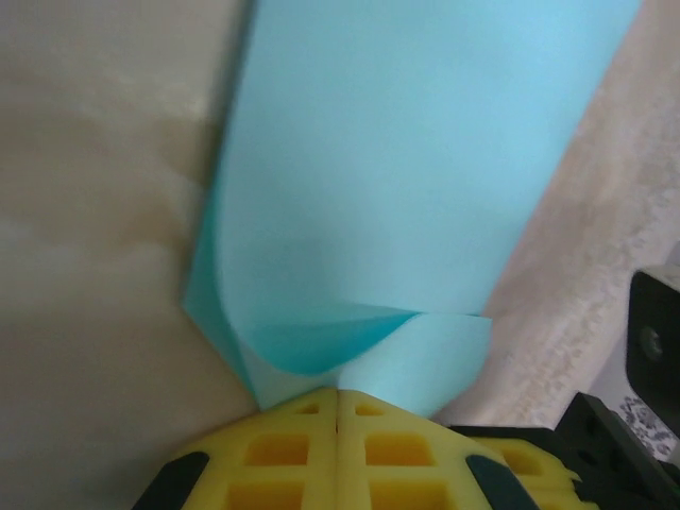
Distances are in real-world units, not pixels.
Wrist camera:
The spot at (328, 121) and the spot at (494, 377) are 16 centimeters apart.
The spot at (328, 121) is at a depth of 6 centimeters.
Between the spot at (641, 94) and the spot at (473, 415), the greater distance from the camera belongs to the spot at (473, 415).
The spot at (404, 104) lies at roughly 7 centimeters from the camera.
From the camera's viewpoint, the closer of the spot at (410, 337) and the spot at (494, 377) is the spot at (410, 337).
From where the picture was taken, the spot at (559, 306) is about 21 centimeters away.
